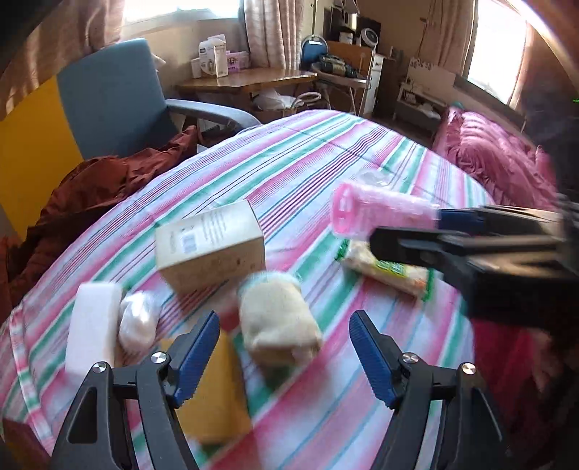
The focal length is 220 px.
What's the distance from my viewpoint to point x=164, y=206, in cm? I'd say 27.2 centimetres.
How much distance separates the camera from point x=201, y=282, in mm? Around 197 millimetres.
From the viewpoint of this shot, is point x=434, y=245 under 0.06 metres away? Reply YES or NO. NO.
